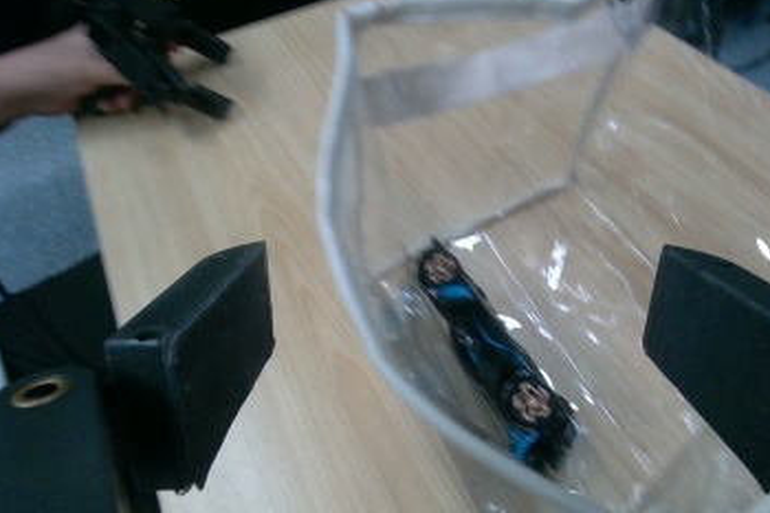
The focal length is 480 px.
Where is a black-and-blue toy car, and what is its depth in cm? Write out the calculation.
Pixel: (489, 353)
Edge pixels: (432, 238), (560, 462)
Size in the image = sqrt((560 - 432)^2 + (462 - 238)^2) = 258 px
True size: about 14.3 cm
Distance from the camera = focal length * true size / size in the image = 480 * 14.3 / 258 = 26.6 cm
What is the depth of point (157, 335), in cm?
6.4
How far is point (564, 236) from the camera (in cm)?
37.1
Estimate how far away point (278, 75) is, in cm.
50.9
